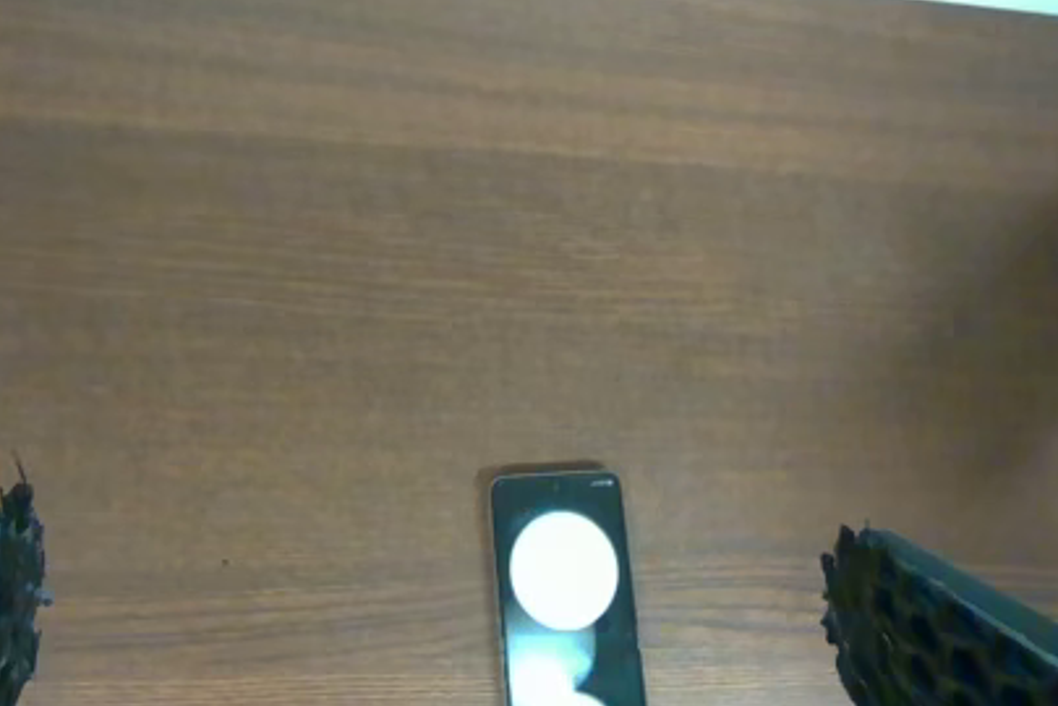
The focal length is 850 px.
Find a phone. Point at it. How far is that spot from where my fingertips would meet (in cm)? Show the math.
Where the fingertips would meet: at (445, 568), depth ≈ 9.5 cm
Phone: at (560, 513), depth ≈ 43.9 cm
Ahead = object depth - fingertip depth = 43.9 - 9.5 = 34.4 cm
Right of the fingertips ≈ 5.6 cm
Down from the fingertips ≈ 9.3 cm
Distance = √(ahead² + right² + down²) = √(34.4² + 5.6² + 9.3²) = 36.1 cm
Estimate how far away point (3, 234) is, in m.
0.44
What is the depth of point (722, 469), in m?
0.47
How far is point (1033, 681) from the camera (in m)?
0.07
